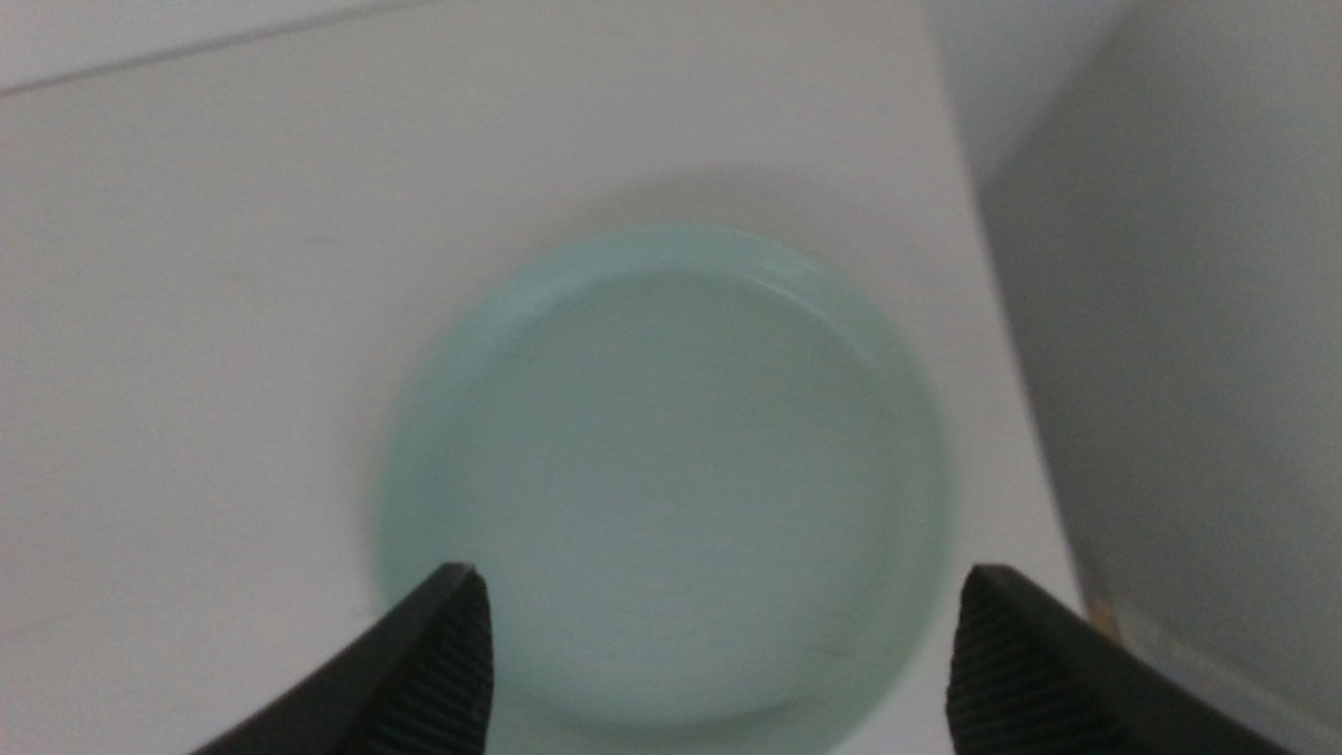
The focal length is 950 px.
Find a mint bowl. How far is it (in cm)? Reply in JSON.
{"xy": [667, 487], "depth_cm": 31.7}
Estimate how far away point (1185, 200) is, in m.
0.45
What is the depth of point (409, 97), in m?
0.35
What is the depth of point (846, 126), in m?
0.34
